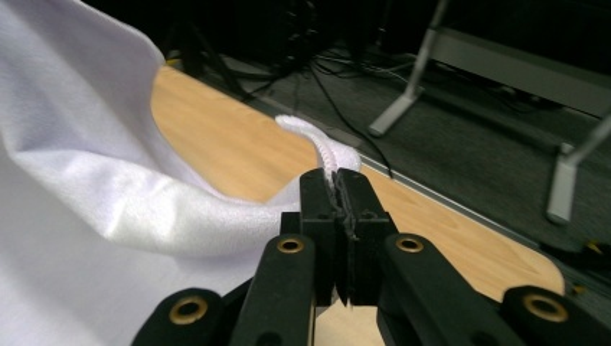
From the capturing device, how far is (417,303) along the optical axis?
5.6 cm

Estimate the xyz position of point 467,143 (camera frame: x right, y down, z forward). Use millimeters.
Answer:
(756, -136, 1449)

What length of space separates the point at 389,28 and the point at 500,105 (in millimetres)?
744

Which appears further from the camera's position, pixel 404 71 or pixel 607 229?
pixel 404 71

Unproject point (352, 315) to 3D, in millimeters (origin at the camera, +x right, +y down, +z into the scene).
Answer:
(42, 127, 279)

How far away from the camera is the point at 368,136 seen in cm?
143.9

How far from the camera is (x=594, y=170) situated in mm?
1397

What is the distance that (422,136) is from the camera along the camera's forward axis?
1.46 metres

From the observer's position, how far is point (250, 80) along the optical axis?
1638 millimetres

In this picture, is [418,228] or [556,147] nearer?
[418,228]

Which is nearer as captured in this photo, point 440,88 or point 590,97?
point 590,97

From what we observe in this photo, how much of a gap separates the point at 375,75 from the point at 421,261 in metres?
1.86

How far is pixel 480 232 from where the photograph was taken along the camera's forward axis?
13.73 inches

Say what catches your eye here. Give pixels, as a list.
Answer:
- fabric (88,189)

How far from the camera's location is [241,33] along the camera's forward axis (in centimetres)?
161.2

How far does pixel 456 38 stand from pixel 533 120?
0.71 metres

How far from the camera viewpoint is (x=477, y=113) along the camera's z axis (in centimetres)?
161.6

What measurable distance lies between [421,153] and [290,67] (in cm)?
82.2
